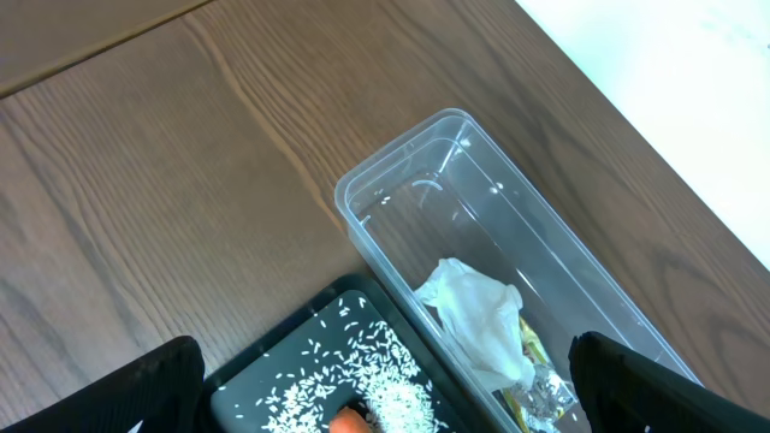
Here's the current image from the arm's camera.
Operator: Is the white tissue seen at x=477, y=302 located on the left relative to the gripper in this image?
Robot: No.
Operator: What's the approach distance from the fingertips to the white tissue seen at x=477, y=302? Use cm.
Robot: 21.7 centimeters.
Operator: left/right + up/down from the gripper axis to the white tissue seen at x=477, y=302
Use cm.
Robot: Right by 8.3 centimeters, down by 15.6 centimeters.
